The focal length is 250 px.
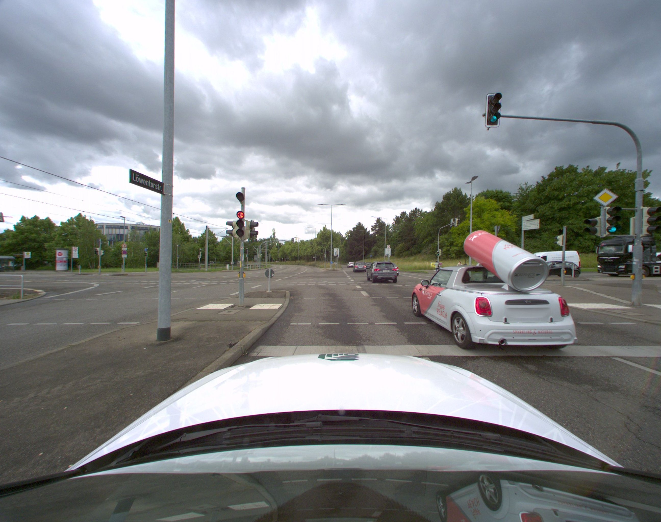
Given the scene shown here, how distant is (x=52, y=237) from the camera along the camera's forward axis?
5494 cm

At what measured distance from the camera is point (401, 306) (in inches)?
321

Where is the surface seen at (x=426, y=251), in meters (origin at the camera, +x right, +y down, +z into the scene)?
(23.37, -1.98, 63.49)

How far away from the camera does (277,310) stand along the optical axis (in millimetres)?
7570

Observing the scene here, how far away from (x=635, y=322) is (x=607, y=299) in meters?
3.96

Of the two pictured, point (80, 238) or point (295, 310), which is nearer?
point (295, 310)

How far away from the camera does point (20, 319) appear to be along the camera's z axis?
22.2ft

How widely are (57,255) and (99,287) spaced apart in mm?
45414

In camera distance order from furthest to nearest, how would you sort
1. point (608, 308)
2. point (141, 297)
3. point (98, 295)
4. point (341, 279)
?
point (341, 279)
point (98, 295)
point (141, 297)
point (608, 308)

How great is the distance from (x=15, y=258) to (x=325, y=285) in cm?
7470

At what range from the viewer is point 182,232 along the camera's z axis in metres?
62.2

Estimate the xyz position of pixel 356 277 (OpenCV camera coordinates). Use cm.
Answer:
(207, 171, 2397)

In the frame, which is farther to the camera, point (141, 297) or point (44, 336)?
point (141, 297)

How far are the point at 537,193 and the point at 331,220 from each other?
39.1m

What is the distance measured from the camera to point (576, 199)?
40984 mm

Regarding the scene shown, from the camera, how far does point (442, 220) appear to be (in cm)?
5366

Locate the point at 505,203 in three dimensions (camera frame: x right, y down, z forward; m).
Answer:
(38.65, -12.60, 56.07)

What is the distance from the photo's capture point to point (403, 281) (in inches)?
737

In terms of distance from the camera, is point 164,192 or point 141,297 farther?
point 141,297

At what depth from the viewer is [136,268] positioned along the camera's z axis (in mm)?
47661

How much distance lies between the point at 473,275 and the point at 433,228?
52526 mm

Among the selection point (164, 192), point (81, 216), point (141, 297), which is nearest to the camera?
point (164, 192)

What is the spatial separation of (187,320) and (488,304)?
6.61 m
